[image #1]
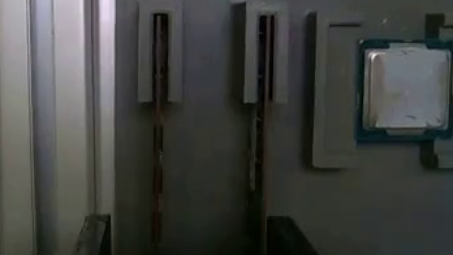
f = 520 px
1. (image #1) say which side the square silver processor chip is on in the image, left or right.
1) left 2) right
2) right
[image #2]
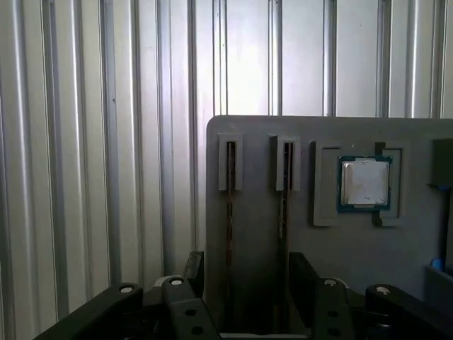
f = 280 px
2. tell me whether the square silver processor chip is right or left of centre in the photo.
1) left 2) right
2) right
